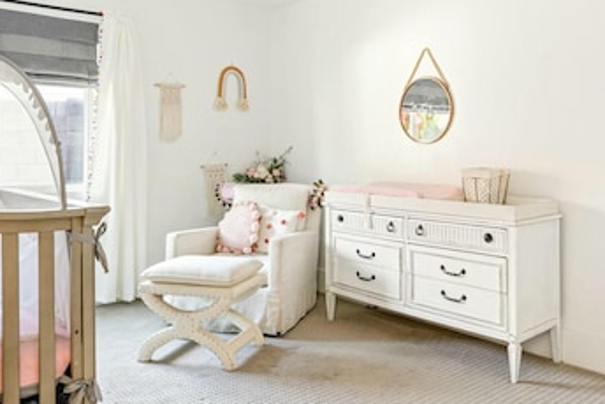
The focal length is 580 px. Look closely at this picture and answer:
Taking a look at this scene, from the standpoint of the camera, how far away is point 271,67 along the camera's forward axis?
17.1ft

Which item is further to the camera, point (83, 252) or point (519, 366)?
point (519, 366)

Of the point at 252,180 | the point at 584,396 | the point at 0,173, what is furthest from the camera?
the point at 252,180

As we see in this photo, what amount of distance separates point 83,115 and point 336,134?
6.24 ft

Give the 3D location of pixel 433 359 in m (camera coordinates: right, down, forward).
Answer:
(0.74, 0.88, 3.26)

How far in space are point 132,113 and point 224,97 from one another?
837 mm

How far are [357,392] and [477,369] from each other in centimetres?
71

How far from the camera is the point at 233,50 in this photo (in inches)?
196

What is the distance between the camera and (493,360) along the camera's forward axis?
10.5 ft

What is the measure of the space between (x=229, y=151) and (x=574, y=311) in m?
3.00

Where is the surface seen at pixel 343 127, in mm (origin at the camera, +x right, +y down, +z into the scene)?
(334, -595, 4573)

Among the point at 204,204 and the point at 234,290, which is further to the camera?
the point at 204,204

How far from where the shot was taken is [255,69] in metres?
5.13

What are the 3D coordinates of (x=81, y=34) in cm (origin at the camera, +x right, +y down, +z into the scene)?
(-157, -121, 425)

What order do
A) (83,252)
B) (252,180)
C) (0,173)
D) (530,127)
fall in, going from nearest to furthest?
1. (83,252)
2. (530,127)
3. (0,173)
4. (252,180)

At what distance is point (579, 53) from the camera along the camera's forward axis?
3.05 m

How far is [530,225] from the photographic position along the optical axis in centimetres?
295

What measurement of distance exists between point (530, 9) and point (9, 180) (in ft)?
11.4

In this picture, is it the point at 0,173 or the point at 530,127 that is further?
the point at 0,173

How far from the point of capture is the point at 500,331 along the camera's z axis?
9.66 feet

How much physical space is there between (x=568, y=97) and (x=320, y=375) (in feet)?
6.61

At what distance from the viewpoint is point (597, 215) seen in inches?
119

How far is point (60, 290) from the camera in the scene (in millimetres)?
2006
